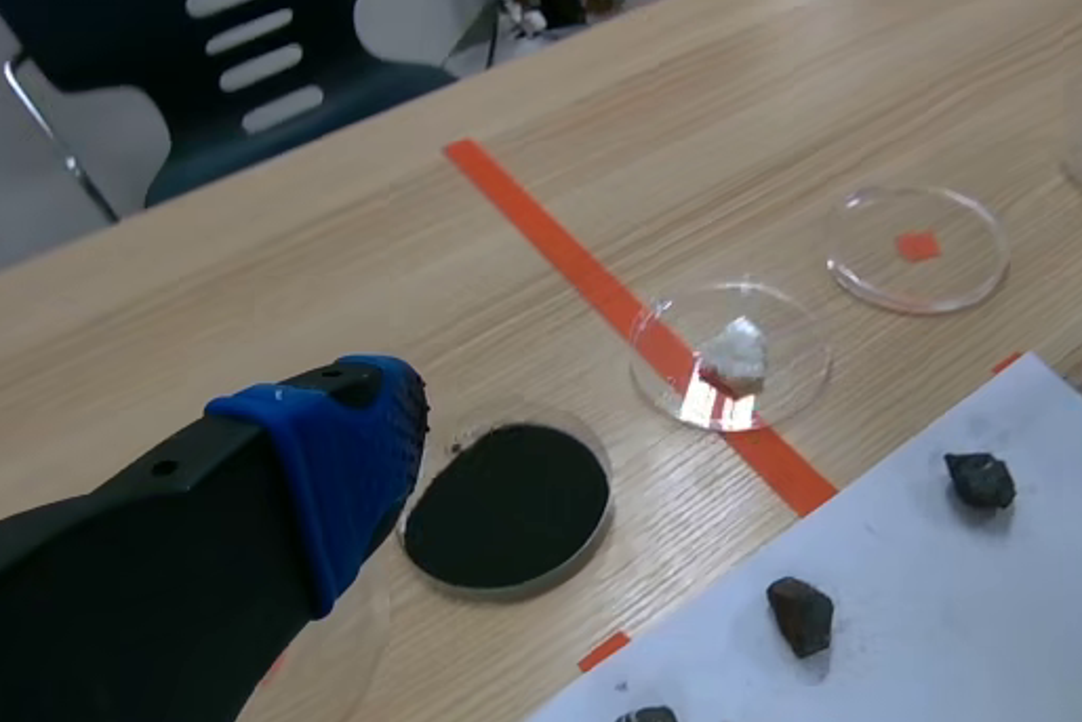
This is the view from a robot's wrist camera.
depth of the small dark lumpy rock near (800, 609)
Approximately 28.1 centimetres.
Could a parallel gripper set to 1 centimetre close around the small dark lumpy rock near (800, 609)? (yes/no)
No.
